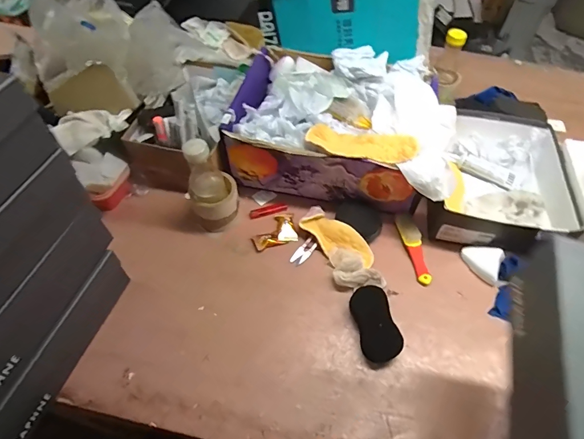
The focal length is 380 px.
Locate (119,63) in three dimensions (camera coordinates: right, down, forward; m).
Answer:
(-0.343, -0.309, 0.813)

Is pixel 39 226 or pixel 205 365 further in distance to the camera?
pixel 205 365

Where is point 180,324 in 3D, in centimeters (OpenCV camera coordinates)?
(-18.9, 18.2, 65.6)

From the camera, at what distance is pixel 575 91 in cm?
104.8

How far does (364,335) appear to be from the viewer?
2.041 feet

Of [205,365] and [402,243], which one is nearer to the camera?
[205,365]

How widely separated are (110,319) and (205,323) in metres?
0.16

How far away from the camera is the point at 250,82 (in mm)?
850

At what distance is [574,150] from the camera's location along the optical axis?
74.3 centimetres

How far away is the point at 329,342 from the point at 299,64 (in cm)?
62.0

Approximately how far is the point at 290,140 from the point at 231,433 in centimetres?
50.8

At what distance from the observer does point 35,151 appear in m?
0.45

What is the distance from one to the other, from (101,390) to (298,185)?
495mm

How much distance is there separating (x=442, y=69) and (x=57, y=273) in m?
0.90

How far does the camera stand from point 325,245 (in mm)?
723

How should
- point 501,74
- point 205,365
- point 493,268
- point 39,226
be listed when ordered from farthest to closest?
point 501,74 → point 493,268 → point 205,365 → point 39,226

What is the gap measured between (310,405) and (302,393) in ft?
0.07

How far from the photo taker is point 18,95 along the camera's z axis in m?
0.42

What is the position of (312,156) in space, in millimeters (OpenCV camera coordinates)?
(40, -113, 709)

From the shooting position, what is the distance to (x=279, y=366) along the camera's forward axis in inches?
23.70

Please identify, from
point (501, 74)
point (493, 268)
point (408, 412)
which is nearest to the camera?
point (408, 412)

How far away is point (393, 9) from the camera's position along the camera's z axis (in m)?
0.80
